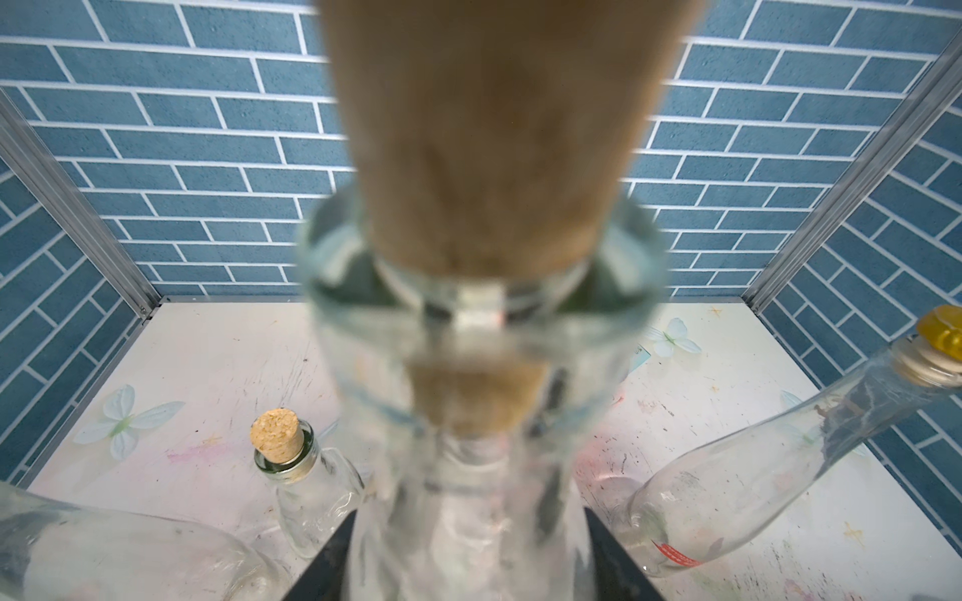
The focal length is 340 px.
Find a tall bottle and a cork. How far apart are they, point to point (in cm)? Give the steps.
Tall bottle: at (719, 493), depth ≈ 25.2 cm
Cork: at (275, 430), depth ≈ 17.5 cm
Difference in the image plane ≈ 29.6 cm
Depth difference = 25.2 − 17.5 = 7.7 cm
Total distance = √(difference in the image plane² + depth difference²) = √(29.6² + 7.7²) = 30.6 cm
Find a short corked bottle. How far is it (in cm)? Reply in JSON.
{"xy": [315, 479], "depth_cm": 20.1}
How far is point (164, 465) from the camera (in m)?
0.415
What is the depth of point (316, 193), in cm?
50.4
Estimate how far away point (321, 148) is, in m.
0.458
